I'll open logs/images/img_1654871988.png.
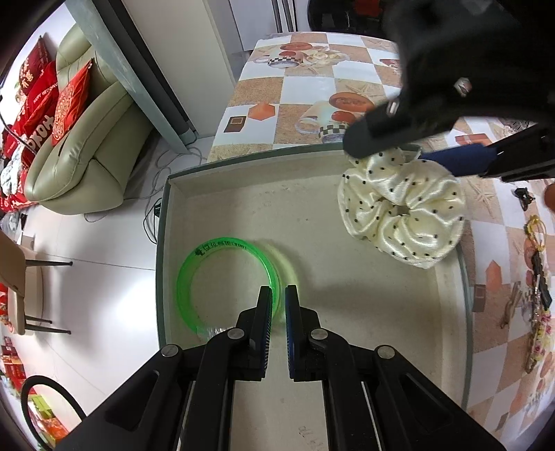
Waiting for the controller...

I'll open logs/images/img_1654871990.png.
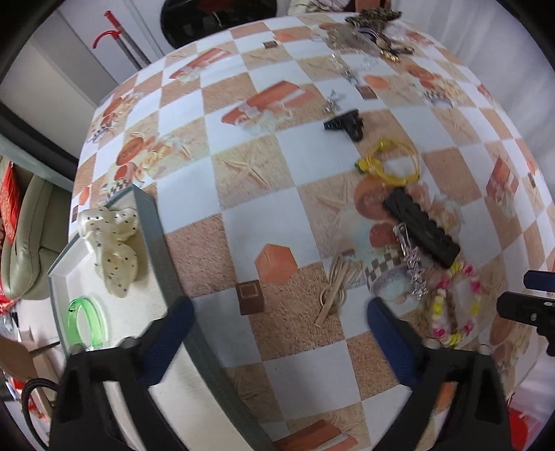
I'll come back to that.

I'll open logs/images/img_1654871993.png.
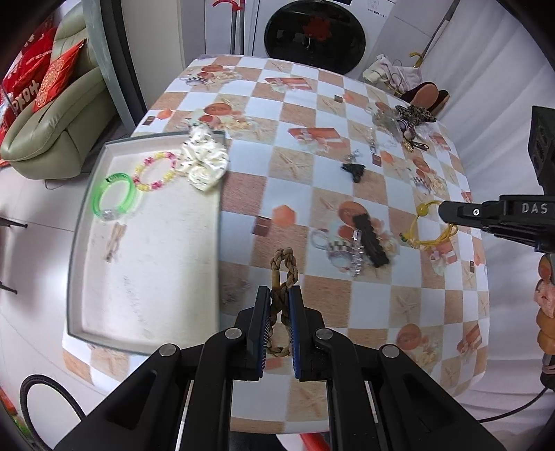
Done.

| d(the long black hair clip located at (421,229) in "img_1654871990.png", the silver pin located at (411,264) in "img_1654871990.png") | 3.1 cm. |
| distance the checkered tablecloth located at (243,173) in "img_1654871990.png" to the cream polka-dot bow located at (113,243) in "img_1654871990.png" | 12.8 cm. |
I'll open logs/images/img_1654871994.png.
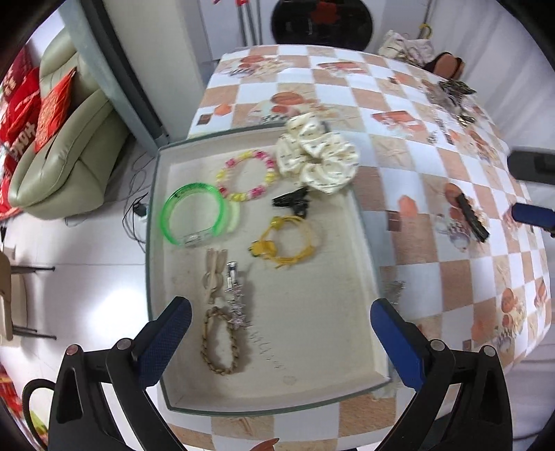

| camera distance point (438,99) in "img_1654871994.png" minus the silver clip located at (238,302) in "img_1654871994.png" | 10.5 cm. |
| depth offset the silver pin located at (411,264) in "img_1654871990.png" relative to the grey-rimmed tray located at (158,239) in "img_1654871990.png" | -2.3 cm. |
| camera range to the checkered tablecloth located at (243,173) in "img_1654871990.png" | 18.3 cm. |
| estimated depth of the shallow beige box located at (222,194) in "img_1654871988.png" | 17.6 cm. |
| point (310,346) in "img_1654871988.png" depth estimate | 7.1 cm. |
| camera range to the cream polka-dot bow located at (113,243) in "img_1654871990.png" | 13.3 cm. |
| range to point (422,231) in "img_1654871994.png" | 22.0 cm. |
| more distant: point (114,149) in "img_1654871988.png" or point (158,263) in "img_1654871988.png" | Point (114,149) in "img_1654871988.png". |
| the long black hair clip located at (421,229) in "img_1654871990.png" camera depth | 14.8 cm. |
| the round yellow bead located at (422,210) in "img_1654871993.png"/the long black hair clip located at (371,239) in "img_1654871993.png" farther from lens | The long black hair clip. |
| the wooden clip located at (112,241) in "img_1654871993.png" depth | 22.3 cm. |
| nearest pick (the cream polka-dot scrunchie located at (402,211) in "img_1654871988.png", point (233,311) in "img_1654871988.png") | The cream polka-dot scrunchie located at (402,211) in "img_1654871988.png". |
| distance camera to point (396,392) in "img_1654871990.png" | 12.6 cm. |
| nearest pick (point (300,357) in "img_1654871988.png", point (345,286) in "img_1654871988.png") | Point (300,357) in "img_1654871988.png". |
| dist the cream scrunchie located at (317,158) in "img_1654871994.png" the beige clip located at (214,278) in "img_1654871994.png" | 16.0 cm. |
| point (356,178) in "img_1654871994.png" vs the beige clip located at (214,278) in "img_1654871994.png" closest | The beige clip located at (214,278) in "img_1654871994.png". |
